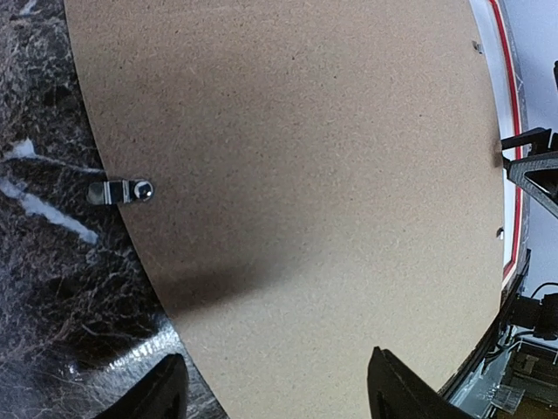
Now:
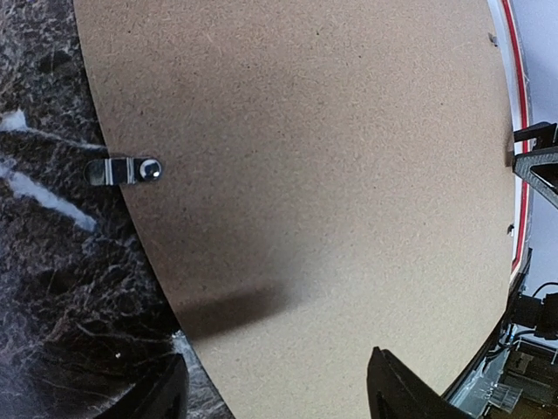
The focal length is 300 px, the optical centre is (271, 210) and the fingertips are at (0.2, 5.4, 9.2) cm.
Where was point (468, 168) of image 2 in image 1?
[450, 176]
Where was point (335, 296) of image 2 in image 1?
[315, 300]
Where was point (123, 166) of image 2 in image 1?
[119, 187]
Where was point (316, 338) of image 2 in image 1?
[299, 338]
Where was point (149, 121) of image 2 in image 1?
[141, 148]
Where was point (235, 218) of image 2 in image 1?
[219, 231]
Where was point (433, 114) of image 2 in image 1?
[410, 127]
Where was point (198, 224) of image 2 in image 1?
[186, 237]
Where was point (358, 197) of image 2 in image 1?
[335, 209]
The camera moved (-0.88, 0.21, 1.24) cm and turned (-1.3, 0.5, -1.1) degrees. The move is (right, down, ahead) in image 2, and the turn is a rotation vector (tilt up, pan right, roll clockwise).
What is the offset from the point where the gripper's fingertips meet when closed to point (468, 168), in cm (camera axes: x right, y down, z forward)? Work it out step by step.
Same point in image 1: (450, 176)
Lens distortion: too large to triangulate
Depth by eye ≈ 18.3 cm
Right of the camera ≈ 14.3 cm
Down from the camera ≈ -3.0 cm
Offset = (right, down, depth) - fingertips = (14.3, -3.0, 18.3) - (0.2, 5.4, 9.2) = (14.1, -8.4, 9.1) cm
Is that point where the fingertips would close? no
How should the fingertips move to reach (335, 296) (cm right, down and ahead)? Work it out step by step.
Same point in image 1: (315, 300)
Lens distortion: small
Without the rotation = (315, 300) rotated by (1.3, -0.5, 1.1) degrees = (310, 293)
Parallax in x = 310 - 335 = -25 px
Pixels from centre = 310 - 271 = 39 px
Depth = (focal length · move right - pixels from centre · move ahead) / parallax = (300 · (-0.88) - 39 · 1.24) / (-25) = (-264 - 48.36) / (-25) = -312.36 / (-25) = 12.5 cm
Right of the camera ≈ 2.8 cm
Down from the camera ≈ 3.7 cm
Offset = (right, down, depth) - fingertips = (2.8, 3.7, 12.5) - (0.2, 5.4, 9.2) = (2.6, -1.7, 3.3) cm
Is that point where the fingertips would close? no
